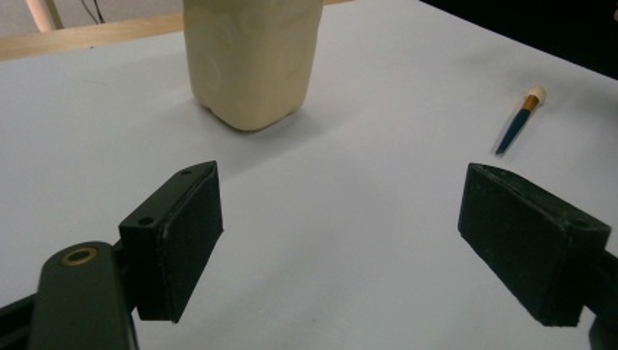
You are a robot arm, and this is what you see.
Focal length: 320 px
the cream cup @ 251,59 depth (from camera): 21.3 centimetres
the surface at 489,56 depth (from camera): 48.4 centimetres
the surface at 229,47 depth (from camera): 21.2 centimetres
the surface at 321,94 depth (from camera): 33.3 centimetres
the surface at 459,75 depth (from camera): 42.1 centimetres
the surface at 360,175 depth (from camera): 25.5 centimetres
